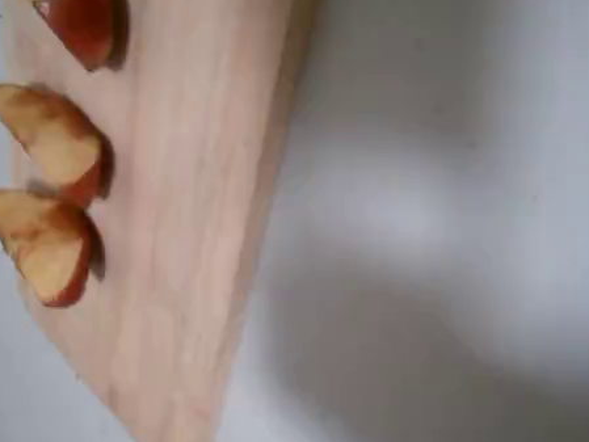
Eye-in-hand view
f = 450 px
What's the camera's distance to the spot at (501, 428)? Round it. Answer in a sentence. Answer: The depth is 9 centimeters.
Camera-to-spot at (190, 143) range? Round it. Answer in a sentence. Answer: The depth is 12 centimeters.
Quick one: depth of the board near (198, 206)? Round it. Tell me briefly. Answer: About 12 centimeters from the camera.
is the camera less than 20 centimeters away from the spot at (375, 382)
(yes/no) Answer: yes
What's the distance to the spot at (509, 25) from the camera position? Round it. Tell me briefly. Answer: Depth: 8 centimeters.
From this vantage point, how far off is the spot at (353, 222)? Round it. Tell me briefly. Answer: 10 centimeters.
